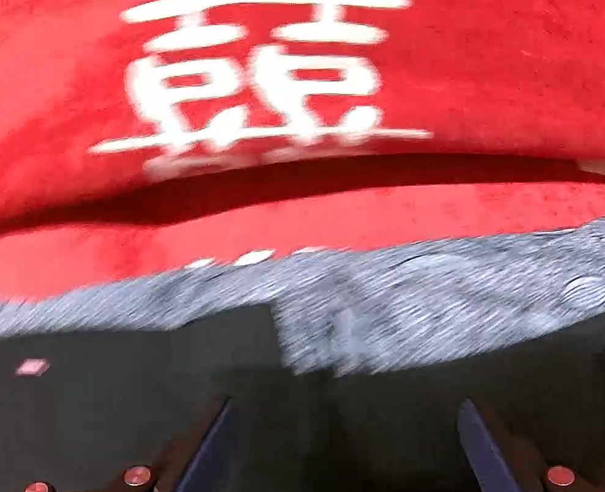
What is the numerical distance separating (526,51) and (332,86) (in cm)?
11.7

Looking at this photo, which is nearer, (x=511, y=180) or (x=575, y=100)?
(x=575, y=100)

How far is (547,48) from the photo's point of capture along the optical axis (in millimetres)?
169

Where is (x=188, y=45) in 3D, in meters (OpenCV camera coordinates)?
(-0.064, -0.109, 0.179)

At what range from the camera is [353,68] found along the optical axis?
0.188m

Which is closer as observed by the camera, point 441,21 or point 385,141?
point 441,21

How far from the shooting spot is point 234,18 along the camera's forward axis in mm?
170

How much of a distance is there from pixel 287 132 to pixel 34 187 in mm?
183

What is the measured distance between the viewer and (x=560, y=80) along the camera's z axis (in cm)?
18.1

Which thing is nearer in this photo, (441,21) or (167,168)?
(441,21)

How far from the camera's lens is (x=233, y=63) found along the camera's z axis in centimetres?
18.7

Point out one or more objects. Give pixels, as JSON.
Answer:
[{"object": "grey patterned band", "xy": [438, 298]}, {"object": "red blanket", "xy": [470, 213]}, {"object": "pants", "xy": [41, 434]}]

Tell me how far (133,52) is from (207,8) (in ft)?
0.158

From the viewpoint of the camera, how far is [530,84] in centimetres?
18.5

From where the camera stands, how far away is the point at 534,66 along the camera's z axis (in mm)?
178

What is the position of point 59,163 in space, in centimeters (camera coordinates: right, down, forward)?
(-16.5, -6.1, 21.3)

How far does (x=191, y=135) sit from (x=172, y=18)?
2.84 inches

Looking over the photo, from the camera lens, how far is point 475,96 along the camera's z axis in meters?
0.194
